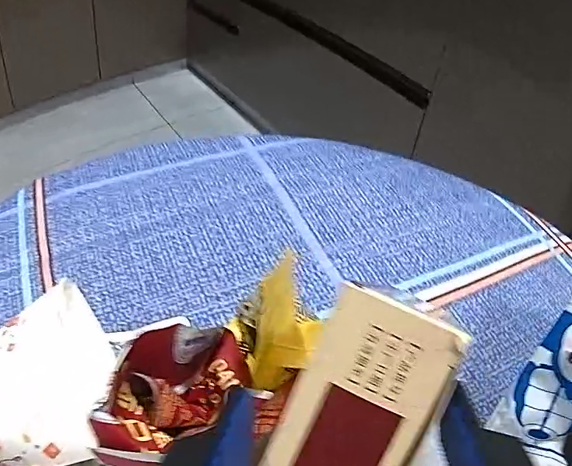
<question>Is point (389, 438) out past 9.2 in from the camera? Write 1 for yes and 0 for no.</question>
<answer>0</answer>
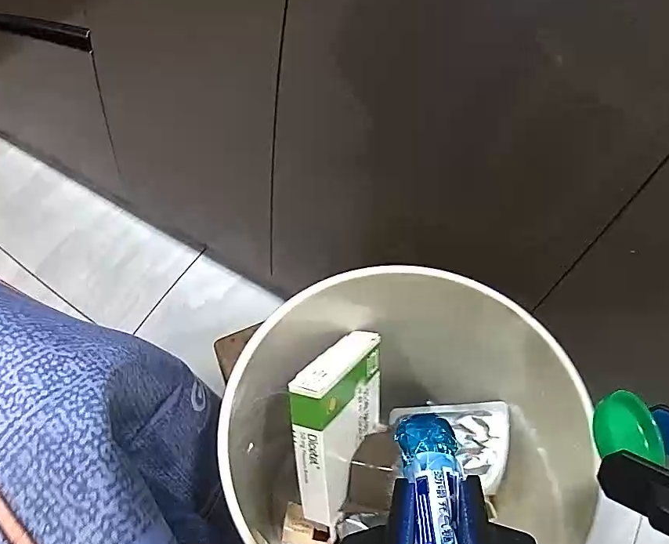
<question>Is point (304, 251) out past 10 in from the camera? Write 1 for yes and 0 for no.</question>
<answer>1</answer>
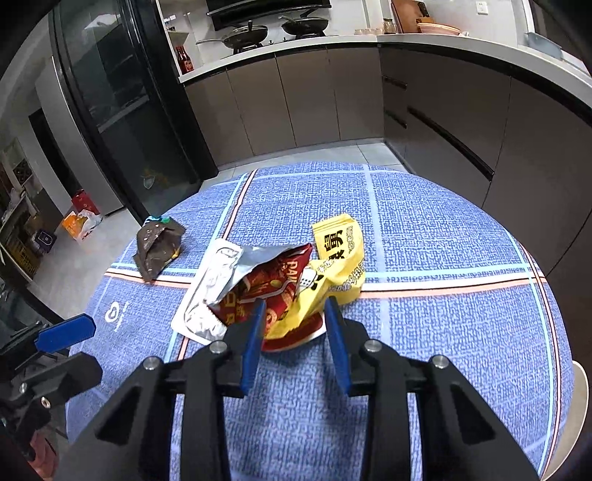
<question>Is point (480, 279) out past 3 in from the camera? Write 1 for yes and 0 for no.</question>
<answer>1</answer>
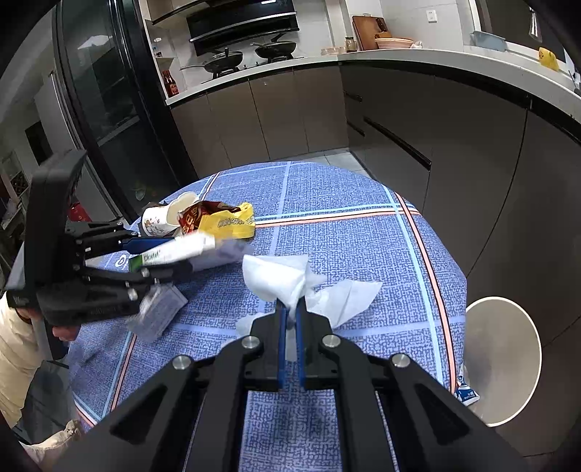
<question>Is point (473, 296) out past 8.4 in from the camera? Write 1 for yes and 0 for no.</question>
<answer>1</answer>
